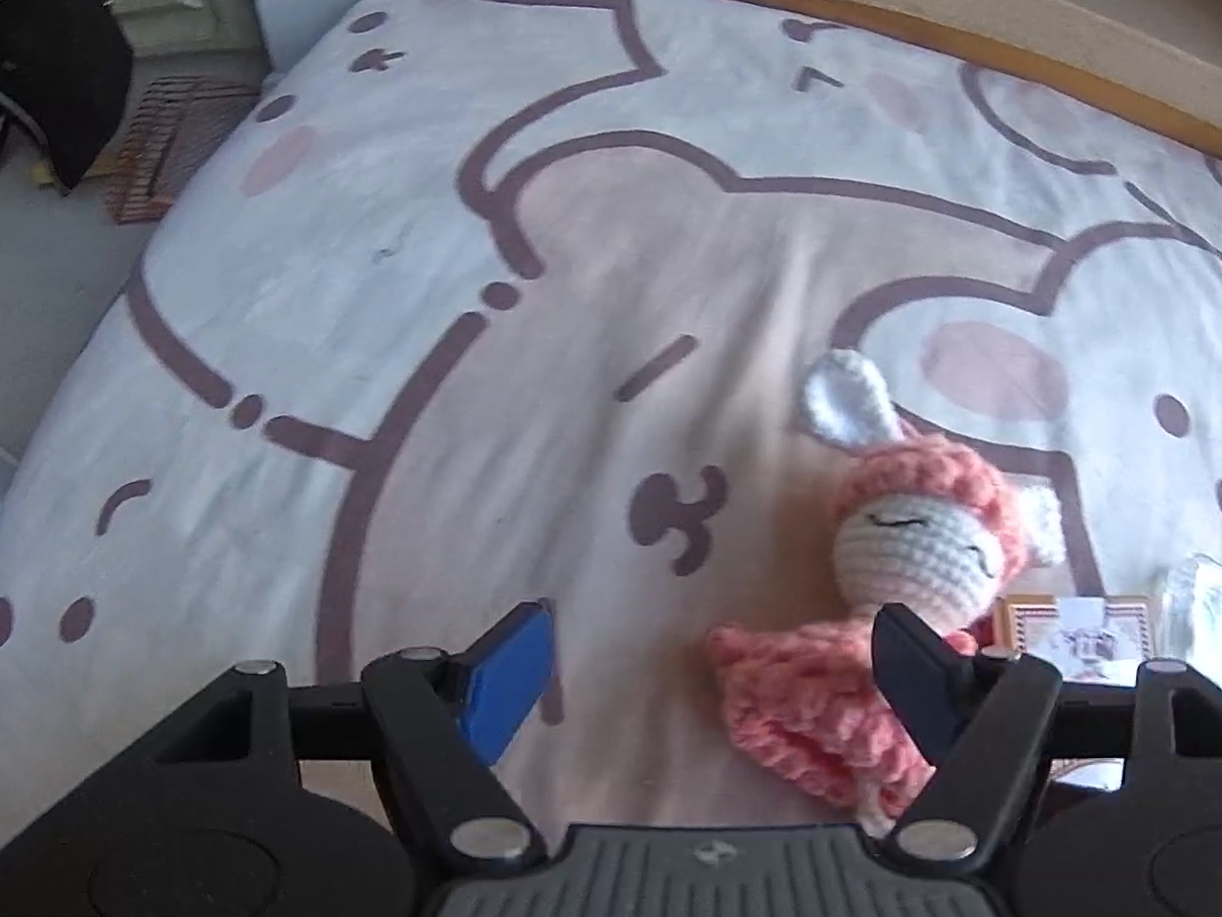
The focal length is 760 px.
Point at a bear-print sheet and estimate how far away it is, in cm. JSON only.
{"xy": [475, 332], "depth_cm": 24.8}
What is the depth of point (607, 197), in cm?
28.6
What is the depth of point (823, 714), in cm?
16.3
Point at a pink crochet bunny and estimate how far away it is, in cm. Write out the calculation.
Position in the image: (931, 533)
Opposite edges: (761, 762), (947, 440)
Size in pixels = √((947 − 761)² + (762 − 440)²) = 372 px
True size ≈ 9.6 cm
Depth = focal length × true size / size in pixels = 760 × 9.6 / 372 = 19.6 cm
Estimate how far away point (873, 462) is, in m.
0.199
